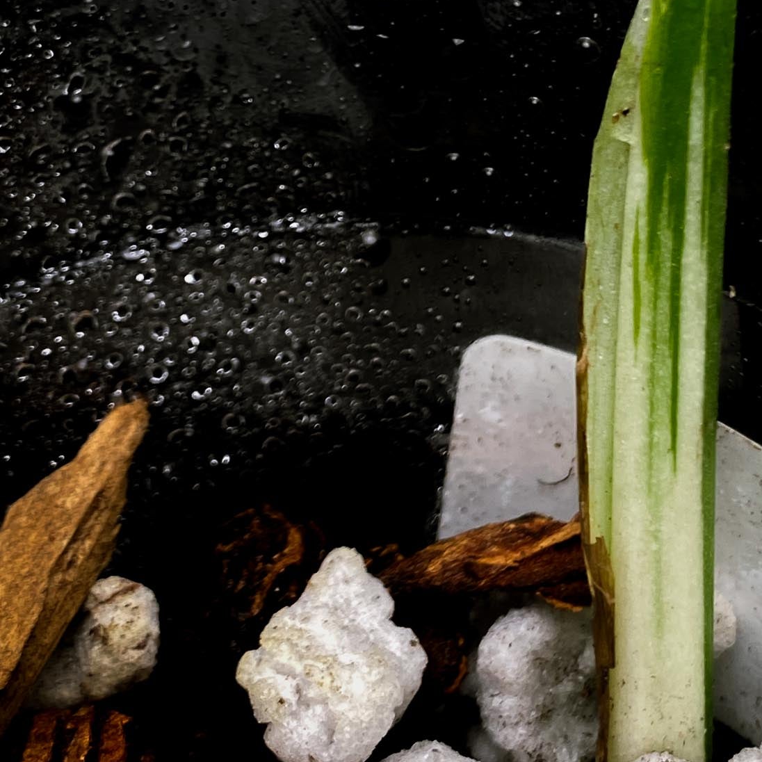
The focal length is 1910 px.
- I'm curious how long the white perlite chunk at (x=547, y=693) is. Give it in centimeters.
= 1.8
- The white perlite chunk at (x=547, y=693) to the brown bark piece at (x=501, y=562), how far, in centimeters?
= 0.8
